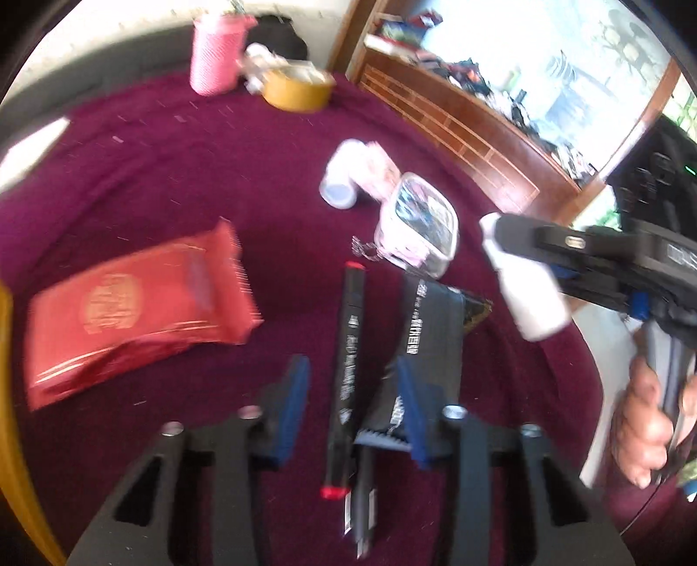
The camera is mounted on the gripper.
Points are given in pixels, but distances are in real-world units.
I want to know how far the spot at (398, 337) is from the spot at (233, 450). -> A string stretched from the spot at (398, 337) to the spot at (233, 450) would measure 11.6 cm.
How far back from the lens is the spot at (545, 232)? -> Measured from the camera, the spot at (545, 232) is 8.5 cm away.
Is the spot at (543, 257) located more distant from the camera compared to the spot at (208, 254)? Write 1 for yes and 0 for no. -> 0
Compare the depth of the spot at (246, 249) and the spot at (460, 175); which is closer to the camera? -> The nearer to the camera, of the spot at (246, 249) and the spot at (460, 175), is the spot at (246, 249).
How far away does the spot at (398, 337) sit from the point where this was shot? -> The distance from the camera to the spot at (398, 337) is 15.7 cm.
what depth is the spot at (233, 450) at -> The spot at (233, 450) lies at roughly 6.1 cm from the camera.
